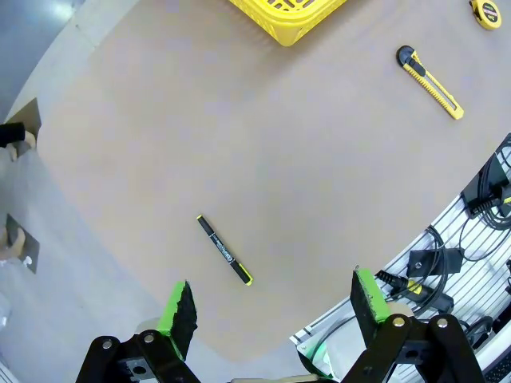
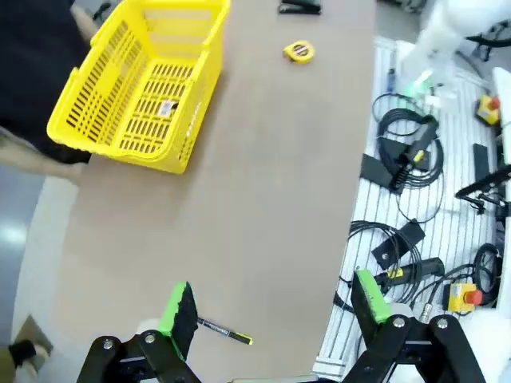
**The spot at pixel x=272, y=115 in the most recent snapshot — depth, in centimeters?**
61 cm

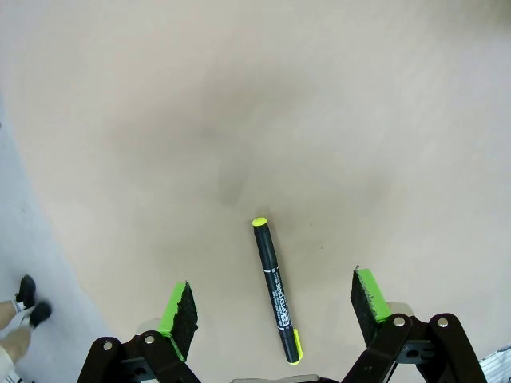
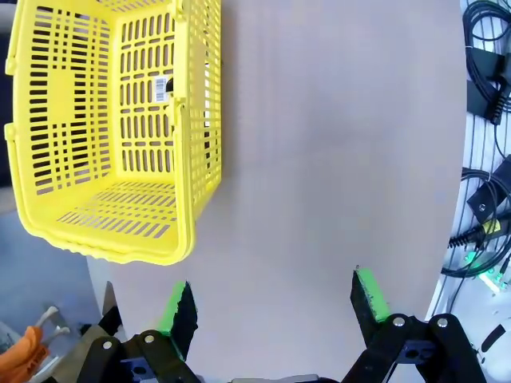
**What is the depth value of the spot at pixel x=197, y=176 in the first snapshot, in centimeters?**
42 cm

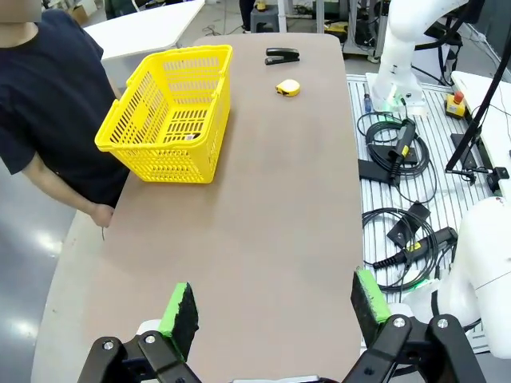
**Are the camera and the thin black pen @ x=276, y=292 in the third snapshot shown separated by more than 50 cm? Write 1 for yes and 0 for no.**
0

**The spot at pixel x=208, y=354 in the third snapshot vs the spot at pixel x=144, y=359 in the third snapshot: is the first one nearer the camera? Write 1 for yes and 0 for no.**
0

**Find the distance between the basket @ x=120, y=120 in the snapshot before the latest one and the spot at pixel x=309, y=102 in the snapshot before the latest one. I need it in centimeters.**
30 cm

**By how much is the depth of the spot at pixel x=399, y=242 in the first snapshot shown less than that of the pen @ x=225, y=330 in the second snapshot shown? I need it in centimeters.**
8 cm

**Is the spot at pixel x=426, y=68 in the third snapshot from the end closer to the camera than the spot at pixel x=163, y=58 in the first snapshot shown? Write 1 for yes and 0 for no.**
1

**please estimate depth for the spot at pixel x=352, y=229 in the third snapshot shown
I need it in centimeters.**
18 cm

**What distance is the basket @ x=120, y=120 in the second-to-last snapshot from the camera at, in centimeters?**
42 cm

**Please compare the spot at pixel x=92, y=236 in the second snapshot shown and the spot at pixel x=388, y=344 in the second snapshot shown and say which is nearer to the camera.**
the spot at pixel x=388, y=344 in the second snapshot shown

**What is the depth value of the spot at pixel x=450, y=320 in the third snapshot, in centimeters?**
8 cm

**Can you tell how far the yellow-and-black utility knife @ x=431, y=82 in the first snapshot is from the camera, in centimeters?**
36 cm

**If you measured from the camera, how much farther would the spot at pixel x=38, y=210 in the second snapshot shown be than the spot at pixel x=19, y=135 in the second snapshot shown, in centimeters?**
99 cm

